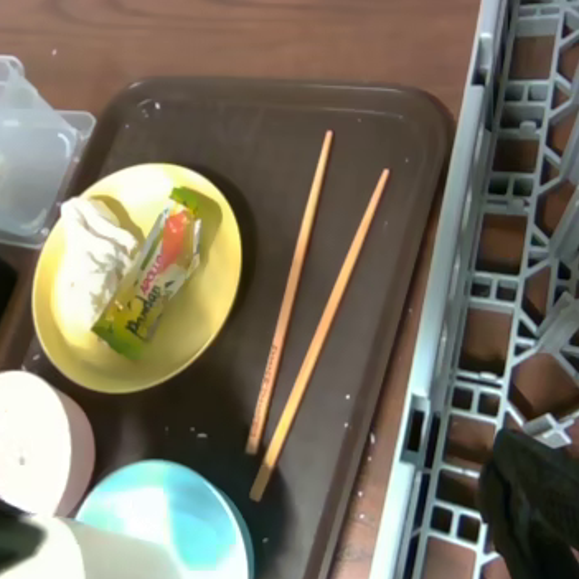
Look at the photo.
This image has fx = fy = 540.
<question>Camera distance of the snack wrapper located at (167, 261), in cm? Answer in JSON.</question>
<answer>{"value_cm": 41}</answer>
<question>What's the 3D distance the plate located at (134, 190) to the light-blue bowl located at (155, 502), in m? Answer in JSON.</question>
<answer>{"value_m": 0.25}</answer>
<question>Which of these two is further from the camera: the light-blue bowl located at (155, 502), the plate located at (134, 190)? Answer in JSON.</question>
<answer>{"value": "plate"}</answer>
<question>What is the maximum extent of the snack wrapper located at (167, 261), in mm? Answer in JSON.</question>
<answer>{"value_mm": 127}</answer>
